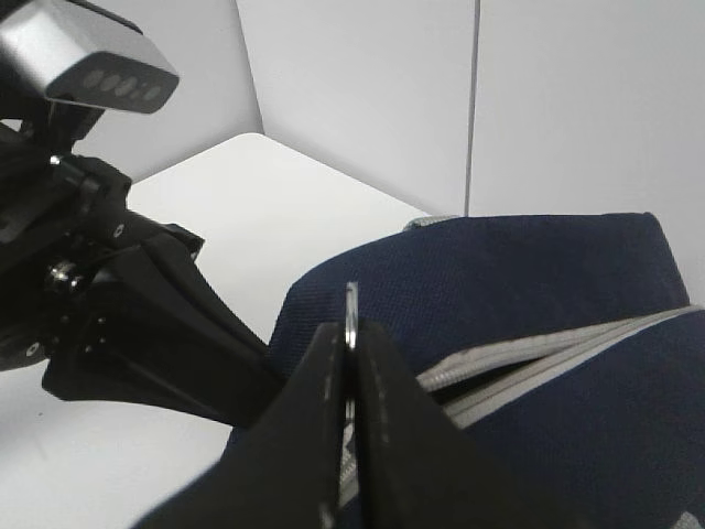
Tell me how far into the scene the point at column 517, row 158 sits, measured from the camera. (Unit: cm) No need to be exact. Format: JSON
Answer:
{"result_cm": 49}
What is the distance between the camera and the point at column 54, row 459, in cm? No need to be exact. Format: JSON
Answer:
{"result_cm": 43}
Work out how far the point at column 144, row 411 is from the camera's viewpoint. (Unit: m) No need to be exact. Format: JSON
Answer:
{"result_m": 0.45}
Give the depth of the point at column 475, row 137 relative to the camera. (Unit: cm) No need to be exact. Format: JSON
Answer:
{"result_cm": 52}
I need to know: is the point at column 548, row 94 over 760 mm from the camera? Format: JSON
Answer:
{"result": false}
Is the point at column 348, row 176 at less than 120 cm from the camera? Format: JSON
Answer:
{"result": true}
